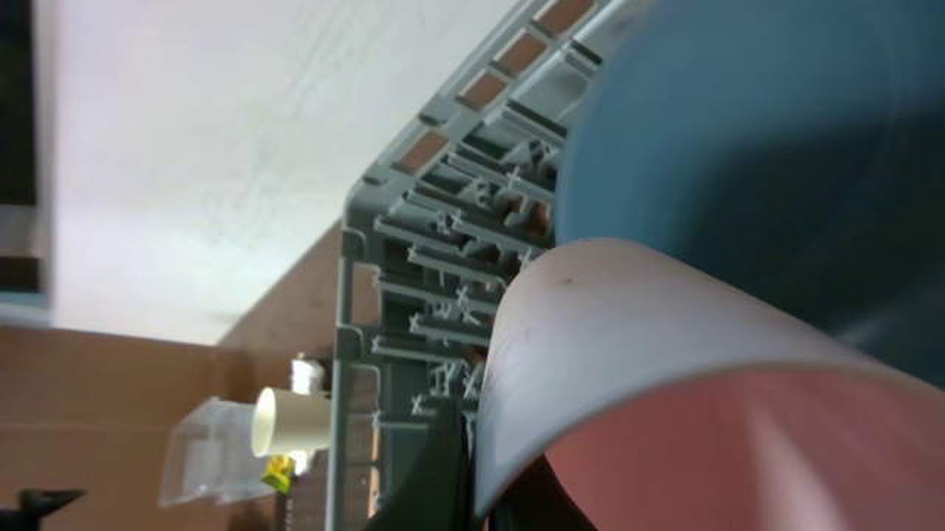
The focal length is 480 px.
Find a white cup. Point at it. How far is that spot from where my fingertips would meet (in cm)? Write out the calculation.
Where the fingertips would meet: pixel (467, 439), depth ≈ 9.5 cm
White cup: pixel (290, 415), depth ≈ 53.6 cm
Forward = object depth − fingertip depth = 53.6 − 9.5 = 44.1 cm
Right of the fingertips ≈ -19.9 cm
Down from the fingertips ≈ 13.6 cm
Total distance = √(forward² + right² + down²) = √(44.1² + (-19.9)² + 13.6²) = 50.3 cm
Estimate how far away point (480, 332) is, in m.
0.359
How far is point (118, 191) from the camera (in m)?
0.671
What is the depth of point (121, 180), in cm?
65.0
